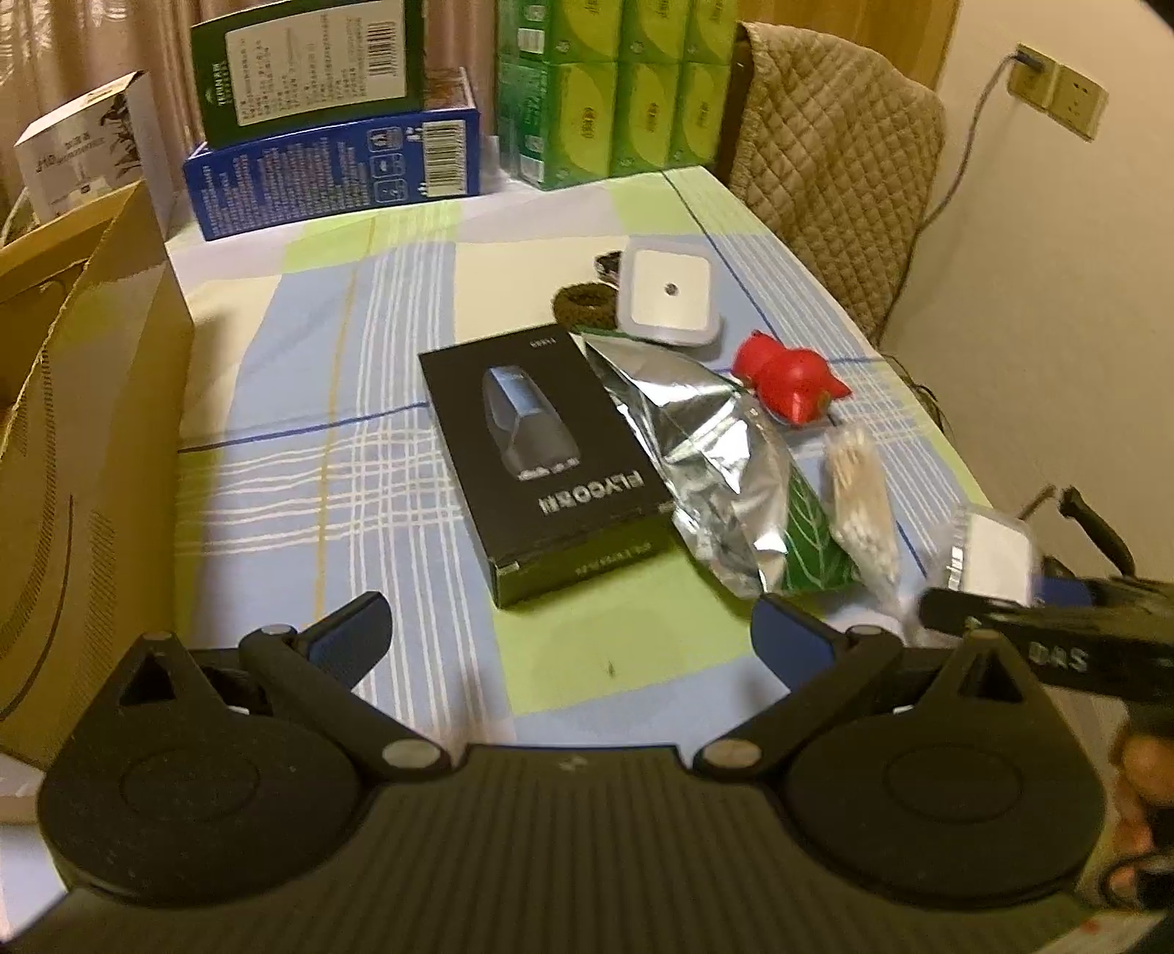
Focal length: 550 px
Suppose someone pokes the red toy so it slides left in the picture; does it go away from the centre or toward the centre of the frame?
Toward the centre.
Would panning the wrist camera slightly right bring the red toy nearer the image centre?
Yes.
